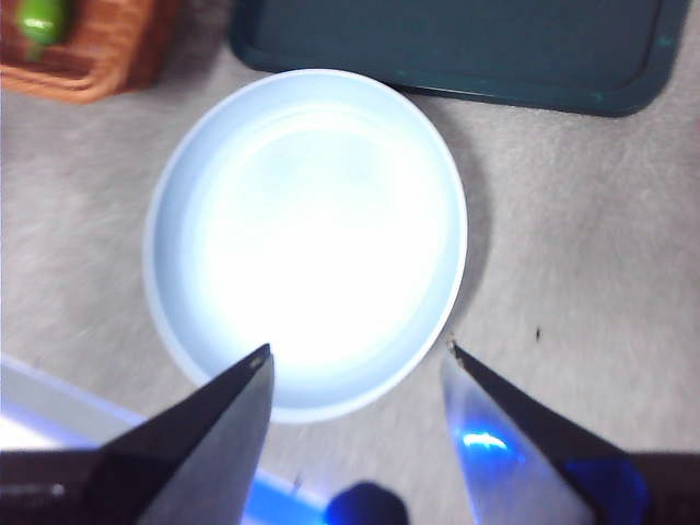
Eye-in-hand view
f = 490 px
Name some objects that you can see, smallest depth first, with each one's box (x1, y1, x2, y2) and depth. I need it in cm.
1. dark green tray: [229, 0, 689, 116]; 26.1 cm
2. brown woven basket: [0, 0, 178, 103]; 28.2 cm
3. white plate: [144, 70, 467, 422]; 30.3 cm

